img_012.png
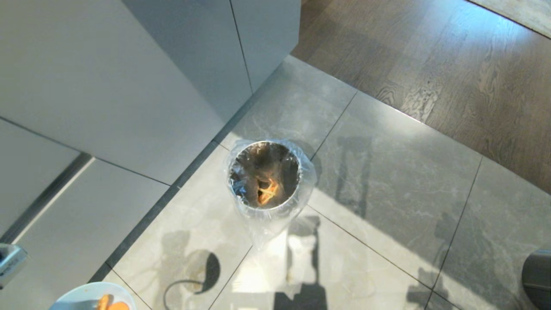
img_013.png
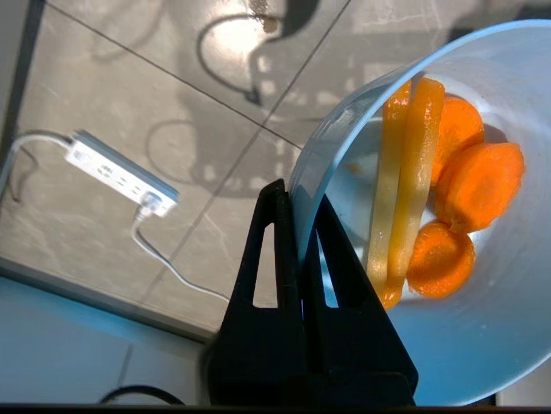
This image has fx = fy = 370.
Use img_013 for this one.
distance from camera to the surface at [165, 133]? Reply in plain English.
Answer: About 66.4 centimeters.
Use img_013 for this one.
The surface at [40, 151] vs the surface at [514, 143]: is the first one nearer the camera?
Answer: No
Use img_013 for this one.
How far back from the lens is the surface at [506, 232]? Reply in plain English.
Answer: Maybe 16.4 centimeters.
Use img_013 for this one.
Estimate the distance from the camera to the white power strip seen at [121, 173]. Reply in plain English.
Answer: I'd estimate 67.6 centimeters.
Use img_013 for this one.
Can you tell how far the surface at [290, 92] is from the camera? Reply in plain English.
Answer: 62.6 centimeters or so.
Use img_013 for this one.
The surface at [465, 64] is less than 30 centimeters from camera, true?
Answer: Yes
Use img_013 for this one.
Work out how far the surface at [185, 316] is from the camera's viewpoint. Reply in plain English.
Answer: The surface at [185, 316] sits about 101.1 centimeters away.
